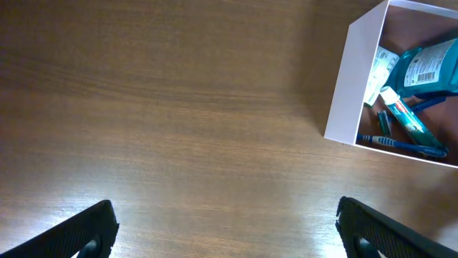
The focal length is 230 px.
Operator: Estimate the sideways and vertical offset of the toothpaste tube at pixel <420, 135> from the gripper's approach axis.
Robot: right 298 mm / down 94 mm
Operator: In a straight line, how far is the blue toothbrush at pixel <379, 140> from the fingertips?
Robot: 377 mm
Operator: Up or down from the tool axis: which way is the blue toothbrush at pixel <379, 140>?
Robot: down
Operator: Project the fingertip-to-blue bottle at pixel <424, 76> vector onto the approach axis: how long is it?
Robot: 240 mm
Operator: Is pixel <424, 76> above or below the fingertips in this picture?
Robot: above
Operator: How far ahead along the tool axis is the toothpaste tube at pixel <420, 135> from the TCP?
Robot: 249 mm
